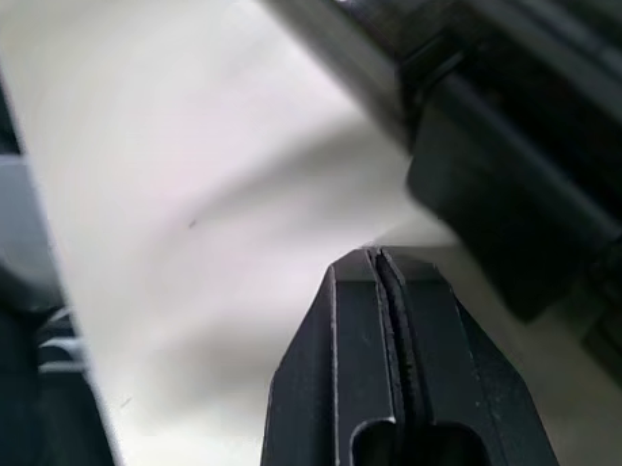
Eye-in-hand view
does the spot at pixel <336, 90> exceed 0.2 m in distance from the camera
No
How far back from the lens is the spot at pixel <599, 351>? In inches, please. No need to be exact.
3 in
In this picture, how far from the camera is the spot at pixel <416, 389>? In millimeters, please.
63 mm
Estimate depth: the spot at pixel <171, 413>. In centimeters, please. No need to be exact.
10 cm
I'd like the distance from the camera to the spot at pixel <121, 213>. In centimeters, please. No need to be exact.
13 cm
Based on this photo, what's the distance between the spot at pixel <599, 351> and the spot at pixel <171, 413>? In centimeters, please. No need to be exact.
8 cm
